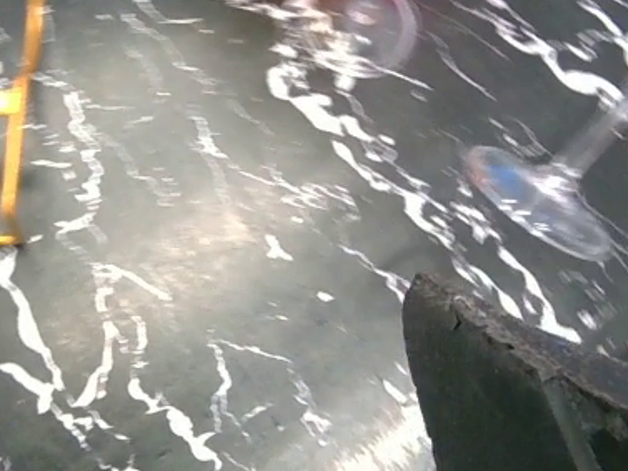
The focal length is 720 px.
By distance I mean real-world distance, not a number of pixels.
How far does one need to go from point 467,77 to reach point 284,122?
0.379ft

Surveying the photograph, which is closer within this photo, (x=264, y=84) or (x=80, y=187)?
(x=80, y=187)

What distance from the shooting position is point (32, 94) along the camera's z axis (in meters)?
0.37

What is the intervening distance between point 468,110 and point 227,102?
0.14 meters

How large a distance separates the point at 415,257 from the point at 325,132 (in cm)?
8.4

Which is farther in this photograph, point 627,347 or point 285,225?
point 627,347

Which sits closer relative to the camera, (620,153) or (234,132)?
(234,132)

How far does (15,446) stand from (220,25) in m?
0.25

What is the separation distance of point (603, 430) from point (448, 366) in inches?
1.83

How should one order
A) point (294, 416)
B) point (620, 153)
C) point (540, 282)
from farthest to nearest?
point (620, 153) → point (540, 282) → point (294, 416)

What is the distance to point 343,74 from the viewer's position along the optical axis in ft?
1.38

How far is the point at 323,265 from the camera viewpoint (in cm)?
38.5

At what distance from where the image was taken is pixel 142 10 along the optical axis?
1.317ft

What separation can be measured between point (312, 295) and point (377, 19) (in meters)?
0.17

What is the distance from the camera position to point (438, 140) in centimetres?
42.2

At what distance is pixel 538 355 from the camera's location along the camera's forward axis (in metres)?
0.10

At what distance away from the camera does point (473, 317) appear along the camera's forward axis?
0.12 meters

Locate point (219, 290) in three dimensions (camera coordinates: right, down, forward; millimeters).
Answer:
(-49, 28, 368)

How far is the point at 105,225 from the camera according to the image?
363mm

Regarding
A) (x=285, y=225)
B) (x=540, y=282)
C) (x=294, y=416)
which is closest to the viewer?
(x=294, y=416)

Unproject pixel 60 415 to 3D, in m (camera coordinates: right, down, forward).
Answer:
(-0.121, 0.086, 0.333)

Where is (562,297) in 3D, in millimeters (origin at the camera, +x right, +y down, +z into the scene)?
(130, 32, 412)

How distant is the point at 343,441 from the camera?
1.191 ft
